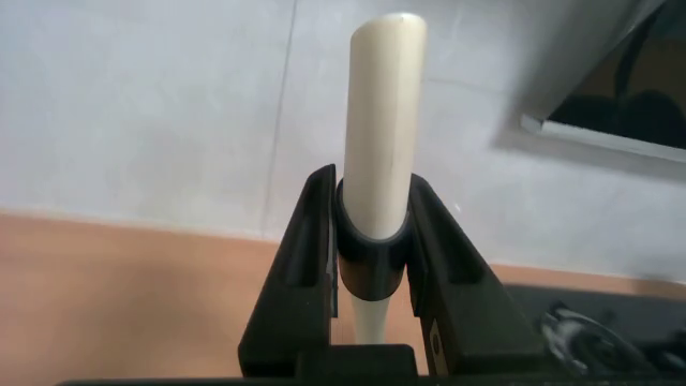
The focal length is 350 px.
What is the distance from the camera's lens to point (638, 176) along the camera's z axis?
2.292 ft

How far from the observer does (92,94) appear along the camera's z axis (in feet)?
1.936

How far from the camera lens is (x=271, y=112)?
2.147ft

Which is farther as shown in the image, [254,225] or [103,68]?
[254,225]

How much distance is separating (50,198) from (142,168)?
0.198m

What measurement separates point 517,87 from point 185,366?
705mm

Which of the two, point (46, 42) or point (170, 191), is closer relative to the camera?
point (46, 42)

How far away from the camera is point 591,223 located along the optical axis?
78.4 cm

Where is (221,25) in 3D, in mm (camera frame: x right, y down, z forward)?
(-200, -282, 565)

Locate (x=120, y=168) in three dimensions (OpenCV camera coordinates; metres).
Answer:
(-0.434, -0.055, 0.670)

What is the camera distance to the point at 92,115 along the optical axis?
1.996 feet

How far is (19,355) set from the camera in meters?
0.443

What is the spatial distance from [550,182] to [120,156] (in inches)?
33.86

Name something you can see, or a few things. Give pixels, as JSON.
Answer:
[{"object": "knife", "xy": [383, 118]}]

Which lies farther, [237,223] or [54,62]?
[237,223]

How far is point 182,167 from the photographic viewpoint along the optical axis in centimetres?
68.8

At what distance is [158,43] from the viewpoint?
0.565 meters

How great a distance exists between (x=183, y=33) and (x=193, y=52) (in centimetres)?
3.0
